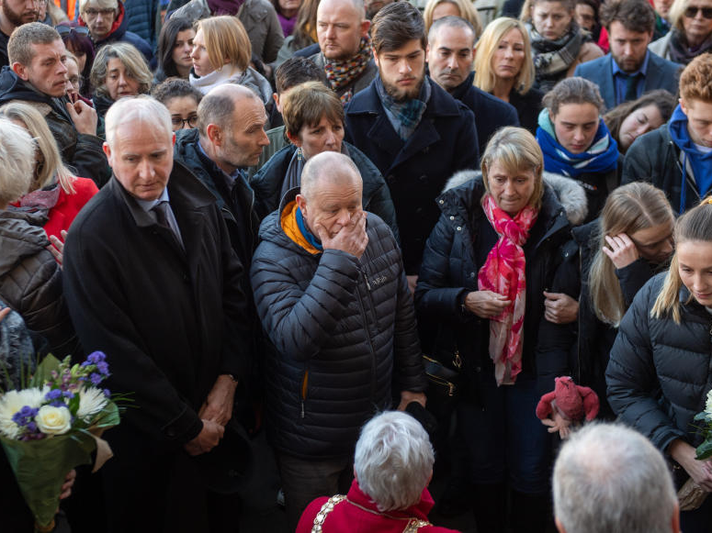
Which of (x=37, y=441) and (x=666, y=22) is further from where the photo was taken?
(x=666, y=22)

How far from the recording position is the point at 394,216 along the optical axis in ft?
15.2

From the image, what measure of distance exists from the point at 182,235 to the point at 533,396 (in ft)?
6.73

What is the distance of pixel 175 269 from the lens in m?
3.69

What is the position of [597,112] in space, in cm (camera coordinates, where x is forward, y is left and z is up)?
(515, -147, 94)

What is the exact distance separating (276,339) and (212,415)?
48cm

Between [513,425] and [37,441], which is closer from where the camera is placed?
[37,441]

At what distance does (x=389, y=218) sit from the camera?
461 centimetres

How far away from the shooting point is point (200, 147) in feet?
14.3

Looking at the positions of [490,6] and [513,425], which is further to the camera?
[490,6]

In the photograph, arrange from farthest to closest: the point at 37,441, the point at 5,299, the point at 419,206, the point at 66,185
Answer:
the point at 419,206 → the point at 66,185 → the point at 5,299 → the point at 37,441

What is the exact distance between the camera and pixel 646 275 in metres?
4.07

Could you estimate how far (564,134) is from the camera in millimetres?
5153

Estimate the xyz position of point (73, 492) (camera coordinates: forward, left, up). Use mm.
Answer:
(4011, 1337, -1068)

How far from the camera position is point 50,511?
10.7 feet

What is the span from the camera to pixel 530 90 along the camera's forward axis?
644 cm

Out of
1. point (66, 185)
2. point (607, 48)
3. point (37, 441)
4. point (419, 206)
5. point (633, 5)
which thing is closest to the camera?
point (37, 441)

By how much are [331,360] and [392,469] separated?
0.93m

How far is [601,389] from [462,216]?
45.2 inches

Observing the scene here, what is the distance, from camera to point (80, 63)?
6.86m

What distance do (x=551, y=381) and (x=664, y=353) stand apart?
2.84 feet

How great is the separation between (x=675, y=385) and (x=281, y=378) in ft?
5.73

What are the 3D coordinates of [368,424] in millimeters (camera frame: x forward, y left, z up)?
(3113, -47, -580)
